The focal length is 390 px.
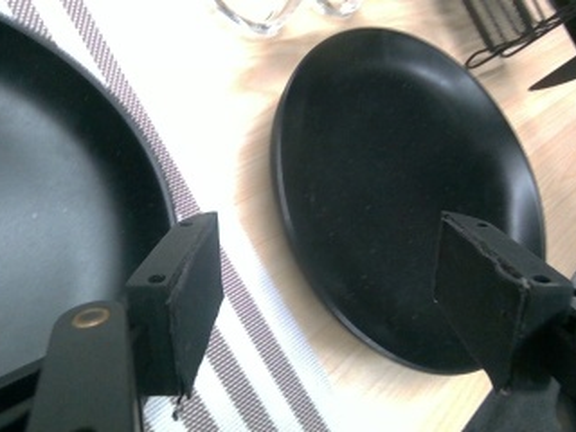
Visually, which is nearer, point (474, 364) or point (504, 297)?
point (504, 297)

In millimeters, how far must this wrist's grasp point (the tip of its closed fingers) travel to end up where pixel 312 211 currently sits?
92

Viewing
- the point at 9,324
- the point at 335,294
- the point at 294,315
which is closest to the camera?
the point at 9,324

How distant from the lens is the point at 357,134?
24.3 centimetres

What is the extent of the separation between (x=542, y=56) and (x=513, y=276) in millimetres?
465

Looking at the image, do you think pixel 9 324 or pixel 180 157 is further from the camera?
pixel 180 157

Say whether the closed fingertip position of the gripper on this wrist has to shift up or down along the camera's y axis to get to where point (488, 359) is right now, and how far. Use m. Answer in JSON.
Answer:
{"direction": "down", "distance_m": 0.021}

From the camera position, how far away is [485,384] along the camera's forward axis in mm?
263

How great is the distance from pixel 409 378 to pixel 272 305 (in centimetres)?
10.1

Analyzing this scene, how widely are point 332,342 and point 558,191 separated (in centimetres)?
29.5

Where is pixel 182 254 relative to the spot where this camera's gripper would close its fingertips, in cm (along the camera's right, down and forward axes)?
(-3.2, 0.0, -3.4)

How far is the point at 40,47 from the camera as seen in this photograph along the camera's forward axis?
15.8 centimetres

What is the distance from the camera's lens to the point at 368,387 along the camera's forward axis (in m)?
0.220

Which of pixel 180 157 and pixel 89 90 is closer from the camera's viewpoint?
pixel 89 90

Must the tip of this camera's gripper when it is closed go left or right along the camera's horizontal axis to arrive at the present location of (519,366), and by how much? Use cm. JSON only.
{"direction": "right", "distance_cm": 3.2}

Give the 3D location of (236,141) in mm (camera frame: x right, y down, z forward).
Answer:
(-29, -42, 220)

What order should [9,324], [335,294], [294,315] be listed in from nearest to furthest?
1. [9,324]
2. [335,294]
3. [294,315]

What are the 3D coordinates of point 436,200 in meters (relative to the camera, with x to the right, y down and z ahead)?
(0.101, -0.010, 0.264)

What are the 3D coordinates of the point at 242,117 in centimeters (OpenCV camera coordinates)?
(-2.6, -5.7, 22.5)

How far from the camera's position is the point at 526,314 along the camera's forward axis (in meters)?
0.068

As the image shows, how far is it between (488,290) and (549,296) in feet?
0.041

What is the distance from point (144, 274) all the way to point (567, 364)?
7.5 cm

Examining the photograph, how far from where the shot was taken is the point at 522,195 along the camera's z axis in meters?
0.281

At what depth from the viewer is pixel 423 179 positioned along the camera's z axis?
0.263 metres

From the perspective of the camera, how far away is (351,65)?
24.1 centimetres

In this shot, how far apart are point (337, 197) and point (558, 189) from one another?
275 mm

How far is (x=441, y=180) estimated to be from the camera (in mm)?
270
